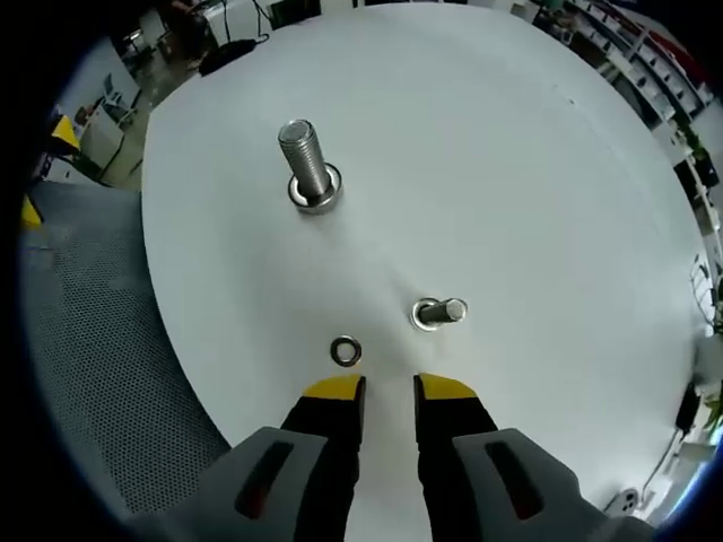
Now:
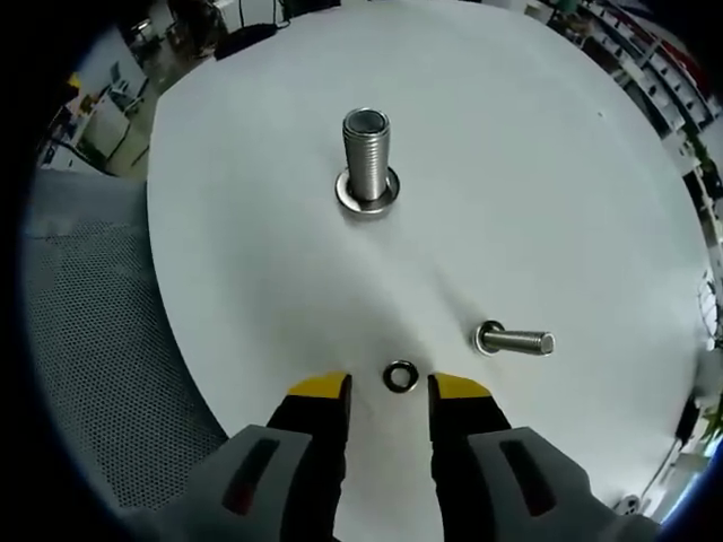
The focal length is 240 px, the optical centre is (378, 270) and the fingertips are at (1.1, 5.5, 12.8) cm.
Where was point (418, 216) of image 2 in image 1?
[363, 208]
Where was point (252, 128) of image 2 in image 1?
[229, 138]
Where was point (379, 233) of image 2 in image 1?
[326, 225]
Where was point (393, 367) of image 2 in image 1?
[338, 342]
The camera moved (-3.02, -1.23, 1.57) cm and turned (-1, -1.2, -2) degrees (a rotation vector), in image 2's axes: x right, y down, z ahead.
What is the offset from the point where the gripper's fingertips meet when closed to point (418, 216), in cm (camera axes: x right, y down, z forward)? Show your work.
Same point in image 1: (363, 208)
Lens distortion: small
Without the rotation = (363, 208) rotated by (1, 1.2, 2) degrees = (370, 203)
Parallax in x = 370 − 418 = -48 px
Pixels from centre = 370 − 378 = -8 px
Depth = (focal length × move right − pixels from centre × move ahead) ÷ parallax = (240 × (-3.02) − (-8) × 1.57) ÷ (-48) = (-724.8 − (-12.56)) ÷ (-48) = -712.24 ÷ (-48) = 14.8 cm
Right of the camera ≈ 2.5 cm
Down from the camera ≈ -3.5 cm
Offset = (right, down, depth) − fingertips = (2.5, -3.5, 14.8) − (1.1, 5.5, 12.8) = (1.4, -9.0, 2.0) cm
If I closed now, would that point be between the fingertips? no
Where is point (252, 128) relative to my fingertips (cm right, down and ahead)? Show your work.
Same point in image 1: (229, 138)
Lens distortion: too large to triangulate
Estimated depth ≈ 16.0 cm
Right of the camera ≈ -11.0 cm
Down from the camera ≈ -12.5 cm
Offset = (right, down, depth) − fingertips = (-11.0, -12.5, 16.0) − (1.1, 5.5, 12.8) = (-12.1, -18.0, 3.2) cm
If I closed now, would that point be between the fingertips? no
